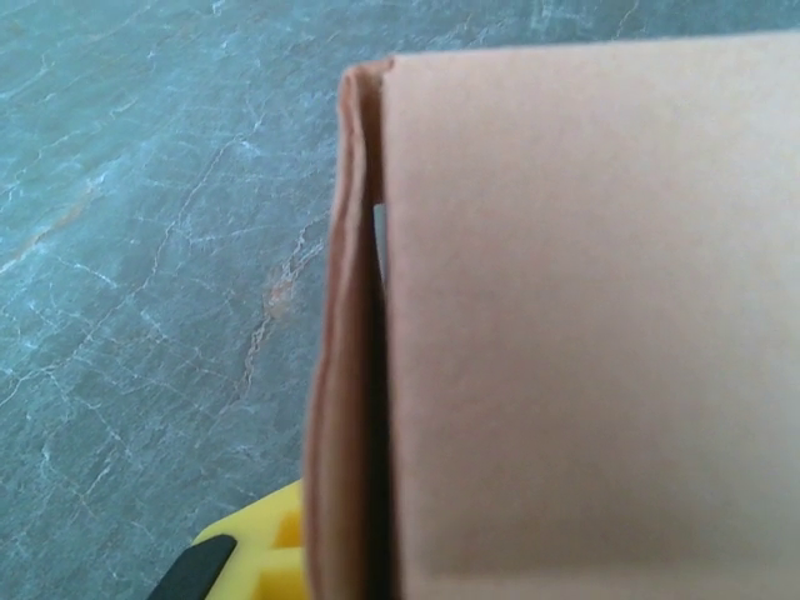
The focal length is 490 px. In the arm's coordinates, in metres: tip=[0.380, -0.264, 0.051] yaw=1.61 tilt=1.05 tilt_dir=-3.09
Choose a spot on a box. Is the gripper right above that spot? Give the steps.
Box: pixel (588, 325)
Spot straight below the gripper: (405, 522)
Error right in the picture ≈ 0.026 m
Error up in the picture ≈ 0.010 m
Picture right, in the arm's axes = (cos(yaw), sin(yaw)) = (cos(1.61), sin(1.61)) = (-0.039, 0.999)
Picture up, in the arm's axes = (-sin(yaw), cos(yaw)) = (-0.999, -0.039)
Move = error right · picture right + error up · picture up = 0.026 · (-0.039, 0.999) + 0.010 · (-0.999, -0.039) = (-0.011, 0.026) m
New position = tip + move = (0.380, -0.264) + (-0.011, 0.026) = (0.369, -0.238) m
Distance to move = √((-0.011)² + 0.026²) = 0.028 m
Lined up (within 0.02 m)? 0.028 ≥ 0.02, so no
